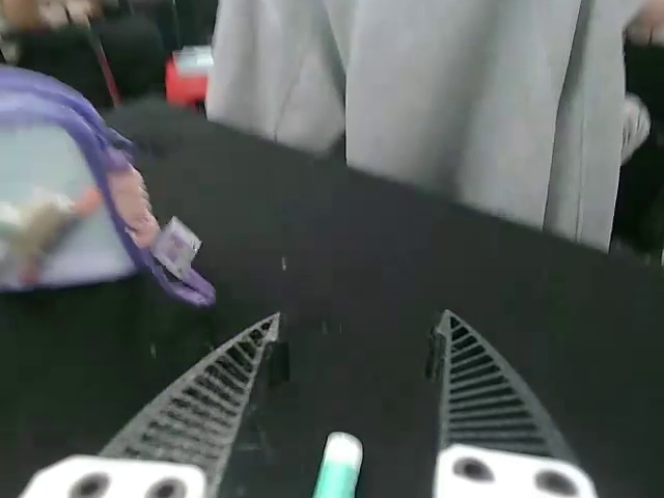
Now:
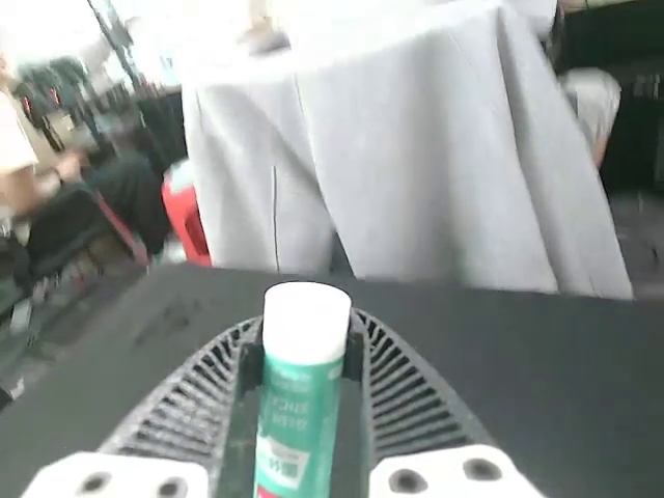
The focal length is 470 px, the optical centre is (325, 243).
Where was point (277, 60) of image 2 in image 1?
out of view
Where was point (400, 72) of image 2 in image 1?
out of view
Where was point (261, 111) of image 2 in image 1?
out of view
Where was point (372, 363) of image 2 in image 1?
on the gripper
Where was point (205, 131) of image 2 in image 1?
out of view
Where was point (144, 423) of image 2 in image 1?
on the gripper
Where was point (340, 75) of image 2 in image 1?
out of view
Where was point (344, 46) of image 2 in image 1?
out of view
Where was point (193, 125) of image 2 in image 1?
out of view
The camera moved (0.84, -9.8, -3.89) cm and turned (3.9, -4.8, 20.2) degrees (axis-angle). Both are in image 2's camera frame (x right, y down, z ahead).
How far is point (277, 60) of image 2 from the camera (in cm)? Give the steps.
Same point in image 1: out of view, so can't triangulate
Estimated depth ~ 54.7 cm
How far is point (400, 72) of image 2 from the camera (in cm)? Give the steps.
Same point in image 1: out of view, so can't triangulate
Estimated depth ~ 50.1 cm
